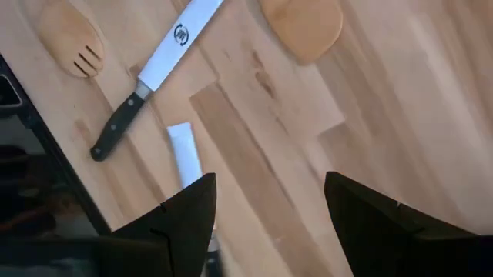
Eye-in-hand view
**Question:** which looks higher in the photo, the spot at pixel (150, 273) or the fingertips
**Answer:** the fingertips

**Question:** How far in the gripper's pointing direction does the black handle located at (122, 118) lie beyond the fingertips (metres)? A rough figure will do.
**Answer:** about 0.17 metres

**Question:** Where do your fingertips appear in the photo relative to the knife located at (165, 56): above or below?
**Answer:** below

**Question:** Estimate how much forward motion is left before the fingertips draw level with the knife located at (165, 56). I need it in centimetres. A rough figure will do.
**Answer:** about 18 centimetres

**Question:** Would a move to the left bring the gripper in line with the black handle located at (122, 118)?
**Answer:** yes

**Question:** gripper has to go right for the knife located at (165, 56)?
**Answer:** no

